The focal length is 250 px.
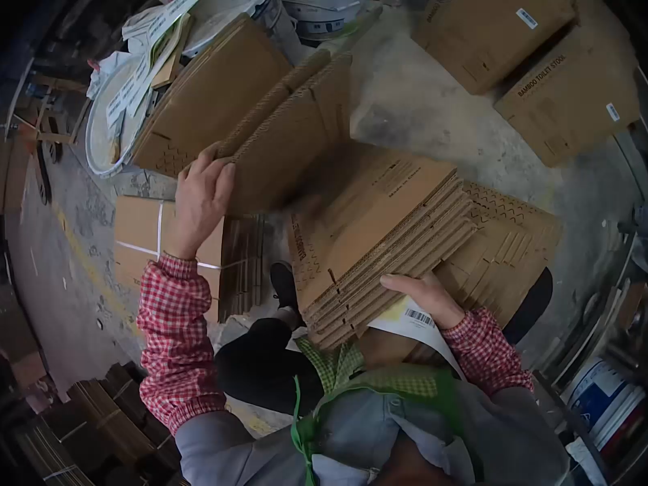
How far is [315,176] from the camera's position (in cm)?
74.7

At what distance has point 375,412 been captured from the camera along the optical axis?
0.218 m

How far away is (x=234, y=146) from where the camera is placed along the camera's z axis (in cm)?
29.2

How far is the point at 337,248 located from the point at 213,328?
0.764m

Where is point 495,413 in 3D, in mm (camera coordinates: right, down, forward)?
(176, 174, 164)

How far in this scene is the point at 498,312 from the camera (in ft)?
1.143

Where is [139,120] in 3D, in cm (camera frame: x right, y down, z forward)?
(-36.2, -24.2, 34.3)

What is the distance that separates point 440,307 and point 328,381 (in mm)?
287

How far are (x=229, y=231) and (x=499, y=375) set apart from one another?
0.674m

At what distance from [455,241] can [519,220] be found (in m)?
0.181

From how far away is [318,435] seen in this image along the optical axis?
0.212 metres

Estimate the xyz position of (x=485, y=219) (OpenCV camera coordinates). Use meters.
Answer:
(0.295, -0.046, 0.385)

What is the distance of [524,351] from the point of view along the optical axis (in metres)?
0.744

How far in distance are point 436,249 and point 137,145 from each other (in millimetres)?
552

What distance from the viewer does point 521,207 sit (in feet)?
1.240

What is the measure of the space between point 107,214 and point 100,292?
1.665 feet

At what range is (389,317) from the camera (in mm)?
352

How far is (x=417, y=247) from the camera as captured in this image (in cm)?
33.2
